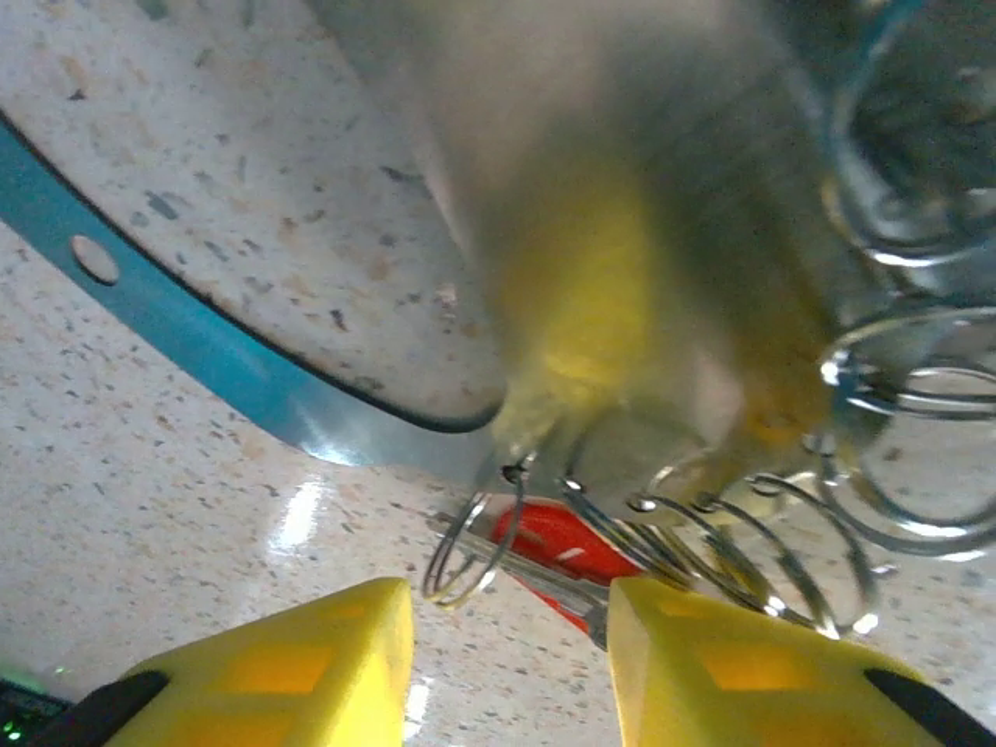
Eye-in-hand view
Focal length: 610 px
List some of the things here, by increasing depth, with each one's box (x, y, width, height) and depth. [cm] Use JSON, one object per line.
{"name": "metal ring", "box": [825, 0, 162, 269], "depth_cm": 4.9}
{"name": "metal ring", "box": [820, 305, 176, 117], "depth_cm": 6.8}
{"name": "metal ring", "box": [819, 454, 177, 106], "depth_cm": 7.7}
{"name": "metal ring", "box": [747, 475, 132, 162], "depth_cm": 8.7}
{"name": "metal ring", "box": [660, 498, 126, 117], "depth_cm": 9.2}
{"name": "metal ring", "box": [716, 500, 124, 138], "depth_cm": 9.2}
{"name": "metal ring", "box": [560, 476, 131, 112], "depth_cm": 9.6}
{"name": "red object", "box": [490, 504, 151, 129], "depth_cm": 10.1}
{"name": "metal ring", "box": [422, 453, 113, 157], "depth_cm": 12.5}

